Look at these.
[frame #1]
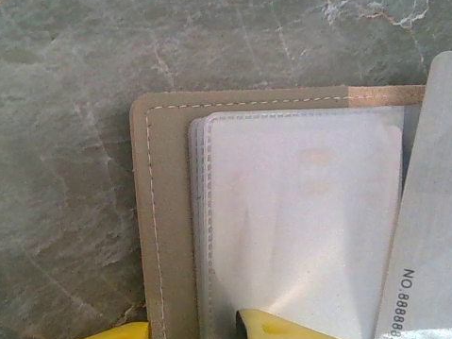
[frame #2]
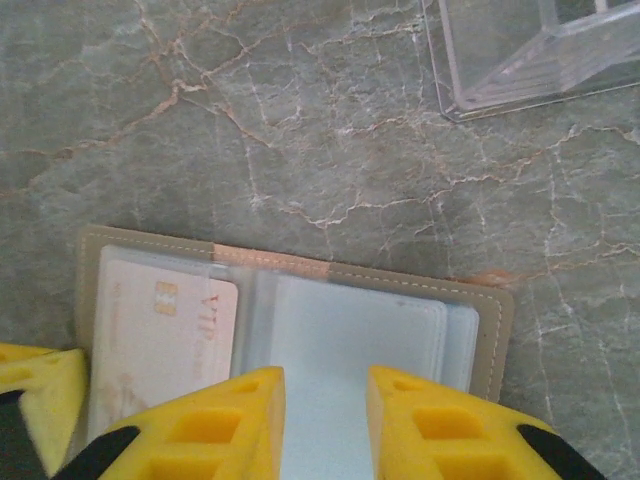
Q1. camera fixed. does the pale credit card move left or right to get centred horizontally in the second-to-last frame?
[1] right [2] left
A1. 2

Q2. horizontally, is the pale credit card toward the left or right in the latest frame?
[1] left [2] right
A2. 1

